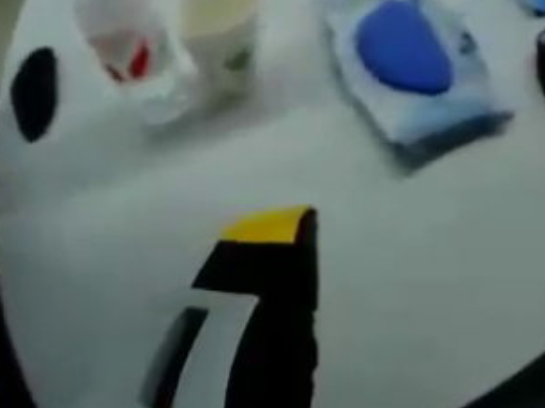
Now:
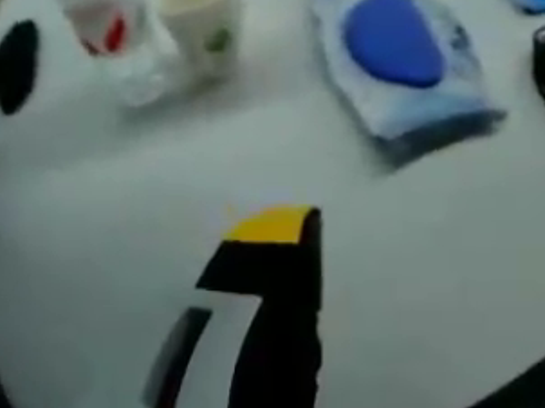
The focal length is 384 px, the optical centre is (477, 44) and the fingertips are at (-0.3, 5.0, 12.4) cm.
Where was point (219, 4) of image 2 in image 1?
[239, 27]
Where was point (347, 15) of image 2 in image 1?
[359, 26]
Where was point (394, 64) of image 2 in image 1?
[405, 72]
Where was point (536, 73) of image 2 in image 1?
[540, 74]
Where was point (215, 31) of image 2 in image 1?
[236, 52]
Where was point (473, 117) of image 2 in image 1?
[482, 119]
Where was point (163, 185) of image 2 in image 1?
[190, 199]
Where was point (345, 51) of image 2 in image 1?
[359, 61]
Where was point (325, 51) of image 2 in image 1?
[340, 62]
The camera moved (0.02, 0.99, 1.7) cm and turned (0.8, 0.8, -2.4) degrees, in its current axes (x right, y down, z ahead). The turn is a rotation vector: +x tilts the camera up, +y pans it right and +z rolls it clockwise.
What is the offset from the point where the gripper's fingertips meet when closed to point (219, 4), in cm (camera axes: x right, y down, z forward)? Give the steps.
In image 1: (239, 27)
Lens distortion: too large to triangulate
Depth by eye: about 20.1 cm
Right of the camera: about -16.3 cm
Down from the camera: about -2.5 cm
From the fingertips = (right, down, depth) - fingertips = (-16.3, -2.5, 20.1) - (-0.3, 5.0, 12.4) = (-16.0, -7.5, 7.7) cm
Between the fingers? no
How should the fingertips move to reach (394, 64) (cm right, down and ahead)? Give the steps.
In image 1: (405, 72)
Lens distortion: too large to triangulate
Depth by eye: about 30.2 cm
Right of the camera: about -6.7 cm
Down from the camera: about 1.6 cm
From the fingertips = (right, down, depth) - fingertips = (-6.7, 1.6, 30.2) - (-0.3, 5.0, 12.4) = (-6.4, -3.4, 17.8) cm
Between the fingers? no
